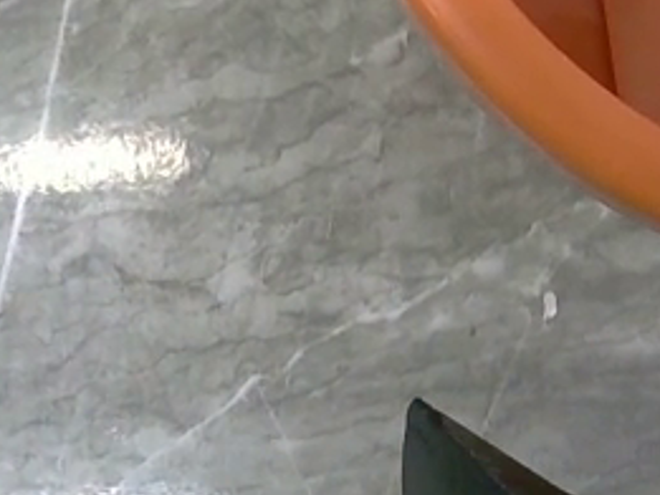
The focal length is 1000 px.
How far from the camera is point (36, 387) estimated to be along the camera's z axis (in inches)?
11.62

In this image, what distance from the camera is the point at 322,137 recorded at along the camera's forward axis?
28.6 centimetres

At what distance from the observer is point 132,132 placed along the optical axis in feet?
0.952

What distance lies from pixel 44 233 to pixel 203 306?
54 mm

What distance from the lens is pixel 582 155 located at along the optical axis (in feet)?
0.378

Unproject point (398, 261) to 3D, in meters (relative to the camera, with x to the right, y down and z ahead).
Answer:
(0.018, 0.004, 0.285)

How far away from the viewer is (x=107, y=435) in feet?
0.964

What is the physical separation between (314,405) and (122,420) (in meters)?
0.058

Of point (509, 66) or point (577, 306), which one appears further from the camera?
point (577, 306)

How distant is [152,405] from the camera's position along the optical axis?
292 mm

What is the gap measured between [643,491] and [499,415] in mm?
43

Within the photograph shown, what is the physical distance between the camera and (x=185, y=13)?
0.944 ft

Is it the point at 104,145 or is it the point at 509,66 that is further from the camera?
the point at 104,145

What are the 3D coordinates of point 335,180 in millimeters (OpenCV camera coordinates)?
(1, -19, 286)

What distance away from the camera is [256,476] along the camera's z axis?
29.1cm

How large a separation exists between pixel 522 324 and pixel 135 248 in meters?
0.112

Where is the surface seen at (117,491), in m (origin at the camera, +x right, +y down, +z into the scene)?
(-0.064, 0.074, 0.294)

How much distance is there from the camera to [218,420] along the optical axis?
11.45 inches

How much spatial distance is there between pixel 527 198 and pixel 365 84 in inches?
2.13

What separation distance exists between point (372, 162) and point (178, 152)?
0.056m
